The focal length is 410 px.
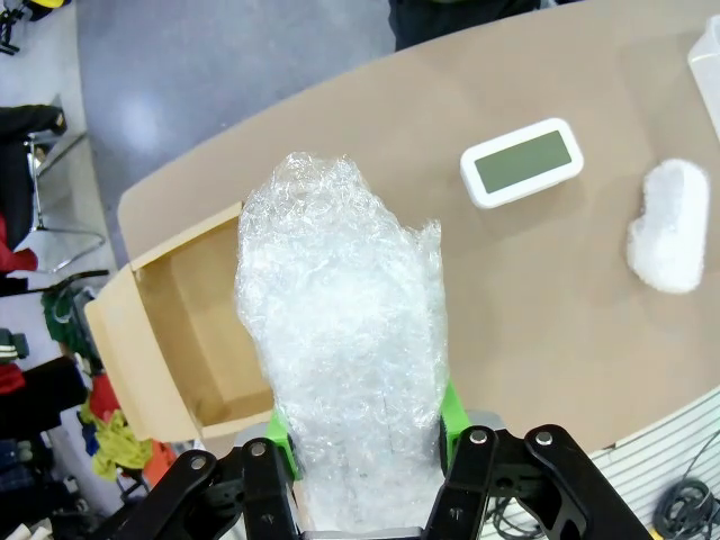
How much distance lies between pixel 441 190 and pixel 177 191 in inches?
14.51

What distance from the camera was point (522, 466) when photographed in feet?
0.302

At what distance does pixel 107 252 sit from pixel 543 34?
1.836 meters

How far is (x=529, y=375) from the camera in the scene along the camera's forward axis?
48.1 cm

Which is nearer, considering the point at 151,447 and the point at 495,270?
the point at 495,270

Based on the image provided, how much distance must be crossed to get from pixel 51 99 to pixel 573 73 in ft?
7.993

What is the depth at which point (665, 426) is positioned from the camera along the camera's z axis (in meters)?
0.572

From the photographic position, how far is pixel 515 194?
42.1 cm

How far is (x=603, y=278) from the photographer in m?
0.454

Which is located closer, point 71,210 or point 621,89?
point 621,89

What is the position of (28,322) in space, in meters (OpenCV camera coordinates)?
(-1.867, 0.254, 1.724)

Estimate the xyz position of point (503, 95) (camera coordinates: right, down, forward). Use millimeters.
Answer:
(175, -227, 456)

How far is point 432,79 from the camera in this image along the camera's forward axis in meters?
0.469

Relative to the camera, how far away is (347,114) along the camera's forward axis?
1.609ft

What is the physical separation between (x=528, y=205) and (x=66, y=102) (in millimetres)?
2260

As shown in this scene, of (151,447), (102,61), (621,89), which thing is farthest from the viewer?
(102,61)

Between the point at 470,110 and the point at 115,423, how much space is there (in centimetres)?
164.4

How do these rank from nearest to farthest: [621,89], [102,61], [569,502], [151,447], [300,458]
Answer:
[569,502], [300,458], [621,89], [151,447], [102,61]

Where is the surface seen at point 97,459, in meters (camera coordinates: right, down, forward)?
(-1.160, 0.798, 1.389)

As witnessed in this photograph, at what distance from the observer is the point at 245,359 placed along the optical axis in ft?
1.761

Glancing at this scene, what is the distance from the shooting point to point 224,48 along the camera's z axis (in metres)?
1.444

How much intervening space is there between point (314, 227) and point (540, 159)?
1.278 feet

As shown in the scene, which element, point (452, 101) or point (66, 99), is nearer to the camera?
point (452, 101)
